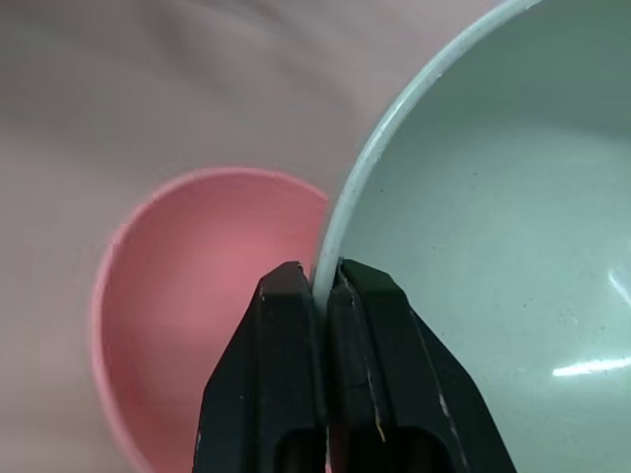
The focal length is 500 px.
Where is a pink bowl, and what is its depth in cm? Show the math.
Location: (205, 301)
Endpoints: (116, 437), (255, 169)
Size in the image = sqrt((255 - 116)^2 + (437 - 169)^2) = 302 px
Physical size ≈ 12.5 cm
Distance = focal length * physical size / size in the image = 500 * 12.5 / 302 = 20.7 cm
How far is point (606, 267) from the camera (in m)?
0.134
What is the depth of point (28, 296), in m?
0.182
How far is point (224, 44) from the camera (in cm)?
31.3
